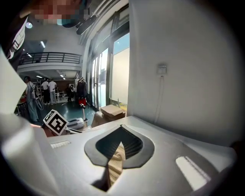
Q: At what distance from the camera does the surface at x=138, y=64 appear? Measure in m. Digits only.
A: 0.59
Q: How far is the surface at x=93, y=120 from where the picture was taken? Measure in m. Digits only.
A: 0.78
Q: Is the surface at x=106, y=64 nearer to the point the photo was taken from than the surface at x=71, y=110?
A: yes
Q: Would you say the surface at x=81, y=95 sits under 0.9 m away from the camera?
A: no
